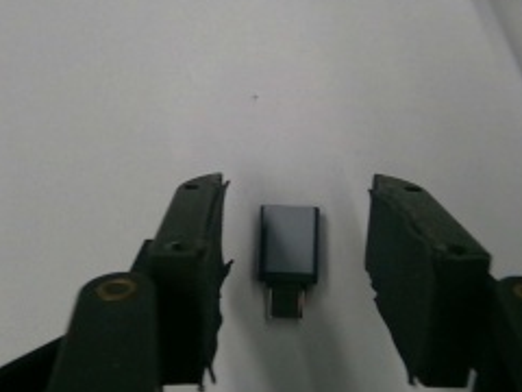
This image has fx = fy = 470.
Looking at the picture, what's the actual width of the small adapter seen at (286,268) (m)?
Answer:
0.013
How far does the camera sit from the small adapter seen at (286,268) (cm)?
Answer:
11.0
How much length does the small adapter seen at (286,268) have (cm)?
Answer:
2.5
